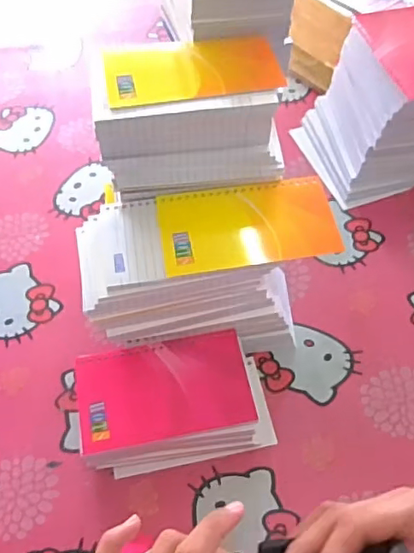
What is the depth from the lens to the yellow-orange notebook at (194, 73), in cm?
41.2
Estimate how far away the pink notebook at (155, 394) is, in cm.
42.2
